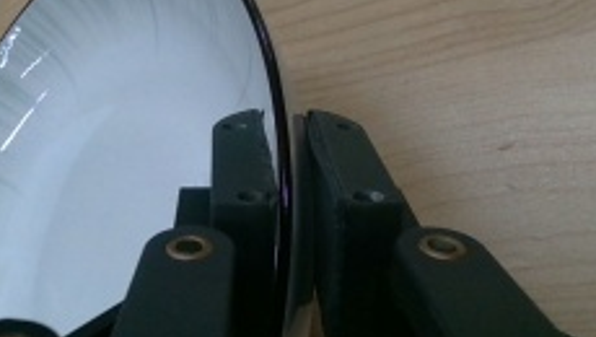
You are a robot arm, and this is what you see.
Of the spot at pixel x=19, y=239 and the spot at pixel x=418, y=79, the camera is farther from the spot at pixel x=19, y=239.
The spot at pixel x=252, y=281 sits 3.1 inches from the camera.
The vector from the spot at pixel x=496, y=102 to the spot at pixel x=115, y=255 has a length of 4.8 inches.
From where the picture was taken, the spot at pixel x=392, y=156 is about 6.3 inches away.
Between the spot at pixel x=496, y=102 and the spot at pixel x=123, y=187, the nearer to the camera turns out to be the spot at pixel x=496, y=102.
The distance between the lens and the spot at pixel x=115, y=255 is 7.0 inches.
